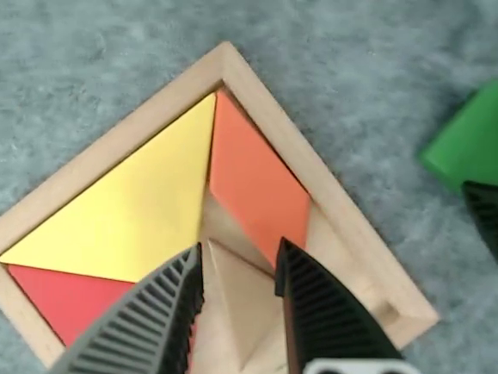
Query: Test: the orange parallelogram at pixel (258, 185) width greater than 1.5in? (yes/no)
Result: no
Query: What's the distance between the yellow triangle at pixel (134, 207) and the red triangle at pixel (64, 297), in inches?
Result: 1.5
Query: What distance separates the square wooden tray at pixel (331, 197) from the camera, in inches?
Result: 5.1
